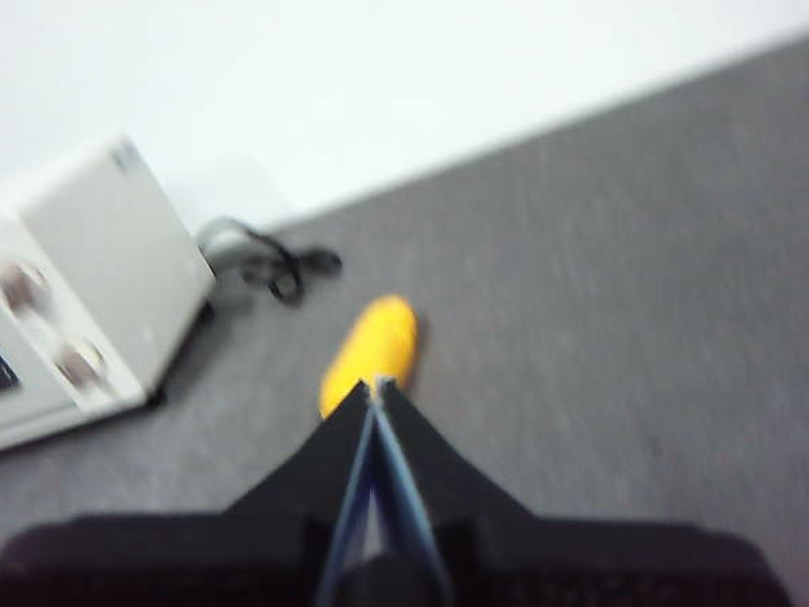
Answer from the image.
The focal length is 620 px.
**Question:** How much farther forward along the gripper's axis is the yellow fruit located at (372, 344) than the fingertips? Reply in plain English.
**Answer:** To be level with the yellow fruit located at (372, 344), the gripper must still advance 26.8 cm.

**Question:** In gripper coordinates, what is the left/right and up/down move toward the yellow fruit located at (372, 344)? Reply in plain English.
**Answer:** To center the yellow fruit located at (372, 344) on the tool axis, the gripper moves 0.5 cm left and 12.9 cm down.

